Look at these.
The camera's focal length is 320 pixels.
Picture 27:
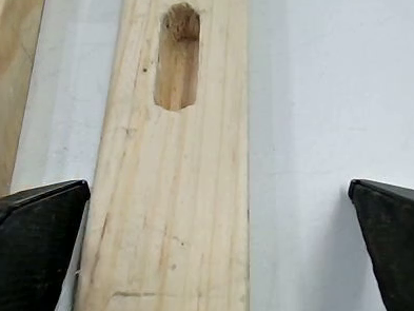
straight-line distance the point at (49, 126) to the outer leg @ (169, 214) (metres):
0.063
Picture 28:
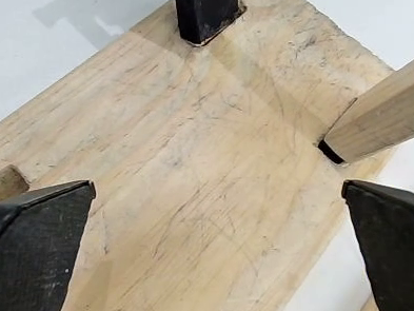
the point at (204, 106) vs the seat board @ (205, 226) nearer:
seat board @ (205, 226)
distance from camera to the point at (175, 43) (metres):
0.160
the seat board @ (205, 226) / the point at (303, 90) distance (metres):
0.085
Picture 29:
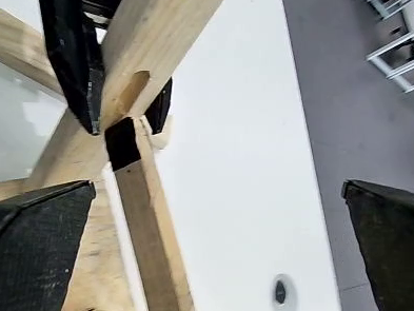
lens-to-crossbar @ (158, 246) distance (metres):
0.152
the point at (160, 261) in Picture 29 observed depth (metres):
0.151
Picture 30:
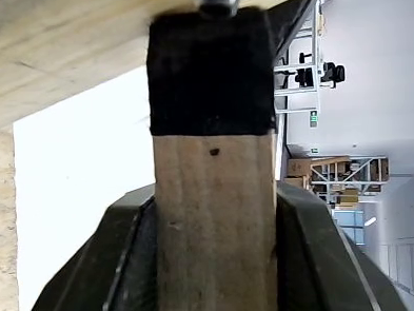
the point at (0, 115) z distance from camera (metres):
0.115
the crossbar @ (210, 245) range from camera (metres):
0.074
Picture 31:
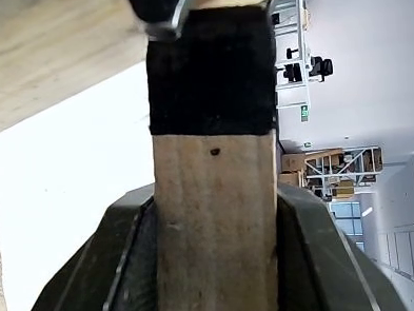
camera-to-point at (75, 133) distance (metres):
0.225
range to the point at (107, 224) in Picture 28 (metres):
0.123
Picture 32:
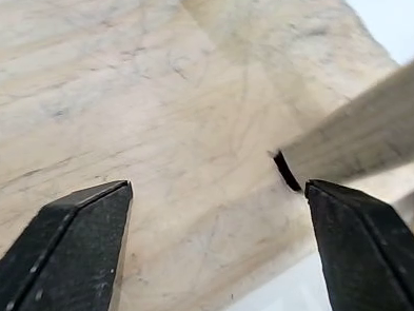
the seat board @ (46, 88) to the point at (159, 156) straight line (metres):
0.046
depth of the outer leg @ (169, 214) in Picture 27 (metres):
0.077
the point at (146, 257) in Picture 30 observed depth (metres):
0.069
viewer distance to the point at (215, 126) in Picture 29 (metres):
0.421
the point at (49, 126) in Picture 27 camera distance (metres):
0.113
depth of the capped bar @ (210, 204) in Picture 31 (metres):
0.075
